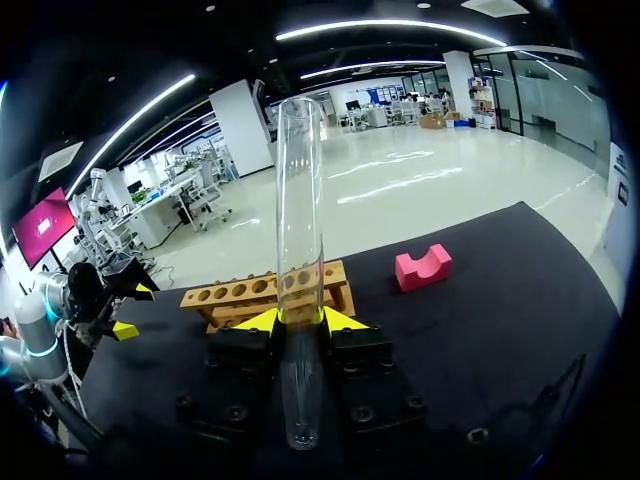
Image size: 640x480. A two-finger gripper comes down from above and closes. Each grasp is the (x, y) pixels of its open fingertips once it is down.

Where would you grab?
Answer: [[413, 256], [434, 292]]

